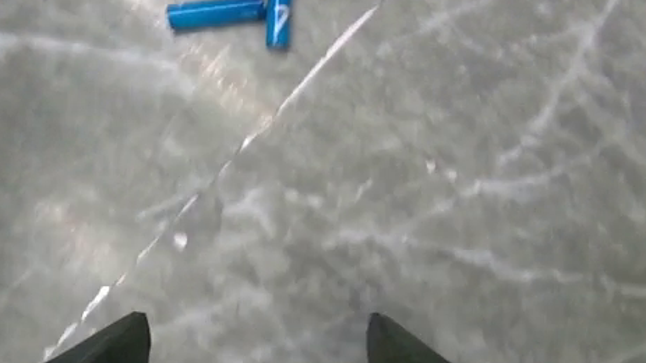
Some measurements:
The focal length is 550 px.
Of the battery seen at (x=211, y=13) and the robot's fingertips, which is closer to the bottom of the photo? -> the robot's fingertips
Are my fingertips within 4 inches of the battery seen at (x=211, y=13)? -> no
